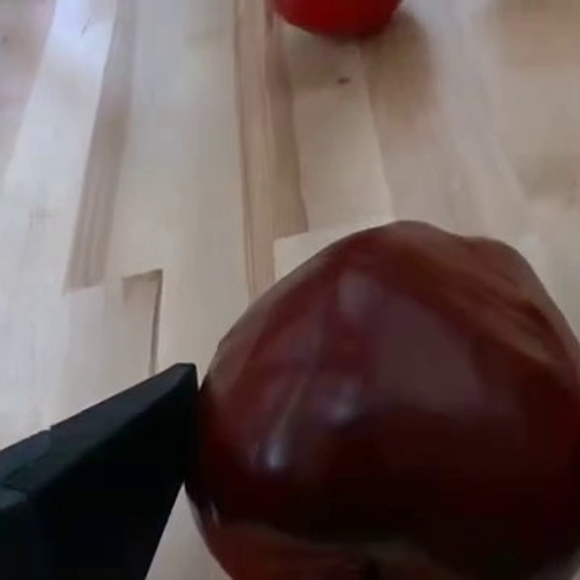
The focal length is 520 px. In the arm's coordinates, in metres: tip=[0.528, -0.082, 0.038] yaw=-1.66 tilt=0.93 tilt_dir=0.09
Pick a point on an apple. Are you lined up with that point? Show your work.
Apple: at (393, 405)
Spot straight below the gripper: (389, 385)
Offset right in the picture: about 0.004 m
Offset up in the picture: about -0.015 m
Picture right, in the arm's axes = (cos(yaw), sin(yaw)) = (cos(-1.66), sin(-1.66)) = (-0.089, -0.996)
Picture up, in the arm's axes = (-sin(yaw), cos(yaw)) = (0.996, -0.089)
Move = offset right * picture right + offset up * picture up = 0.004 * (-0.089, -0.996) + (-0.015) * (0.996, -0.089) = (-0.015, -0.003) m
Goal = tip + move = (0.528, -0.082) + (-0.015, -0.003) = (0.513, -0.085) m
Distance to move = sqrt((-0.015)^2 + (-0.003)^2) = 0.015 m
Lined up (within 0.02 m)? 0.015 < 0.02, so yes
